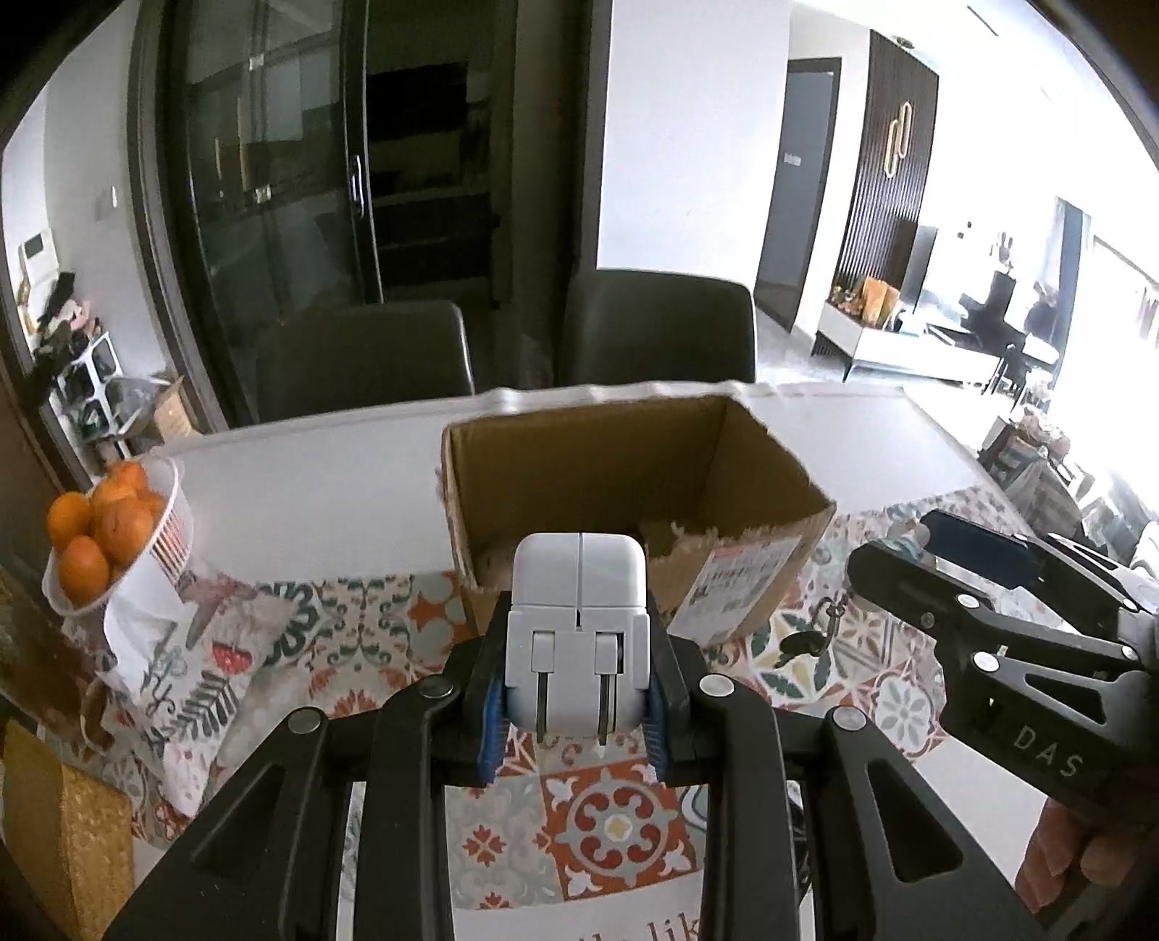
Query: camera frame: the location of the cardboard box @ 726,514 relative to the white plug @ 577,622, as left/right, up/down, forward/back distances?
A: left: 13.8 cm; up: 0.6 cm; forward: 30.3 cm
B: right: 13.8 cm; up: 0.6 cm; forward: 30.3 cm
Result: B
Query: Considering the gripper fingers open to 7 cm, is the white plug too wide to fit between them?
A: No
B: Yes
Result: A
